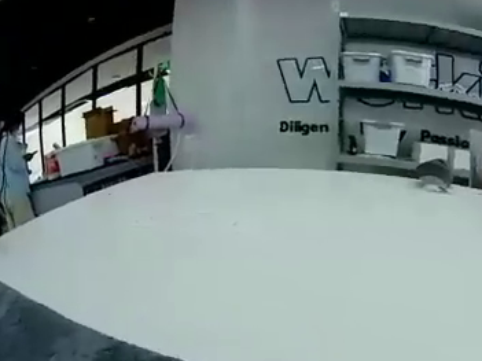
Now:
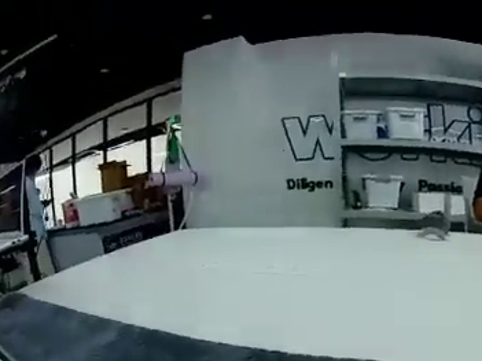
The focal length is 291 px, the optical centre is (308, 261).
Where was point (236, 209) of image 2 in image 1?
[226, 153]
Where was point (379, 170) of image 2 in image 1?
[379, 116]
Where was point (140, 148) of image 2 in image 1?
[129, 94]
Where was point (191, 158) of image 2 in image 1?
[178, 101]
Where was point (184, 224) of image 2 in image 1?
[170, 167]
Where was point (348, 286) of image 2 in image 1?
[309, 242]
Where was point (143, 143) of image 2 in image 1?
[132, 88]
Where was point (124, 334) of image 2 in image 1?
[11, 310]
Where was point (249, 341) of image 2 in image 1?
[141, 323]
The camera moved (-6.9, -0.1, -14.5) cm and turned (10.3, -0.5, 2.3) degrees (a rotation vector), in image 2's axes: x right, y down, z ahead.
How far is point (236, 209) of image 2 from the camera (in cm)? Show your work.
Match in image 1: (226, 153)
Lens distortion: too large to triangulate
Depth by eye ≈ 290.1 cm
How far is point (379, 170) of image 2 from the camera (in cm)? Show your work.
Match in image 1: (379, 116)
Lens distortion: too large to triangulate
Depth by eye ≈ 257.8 cm
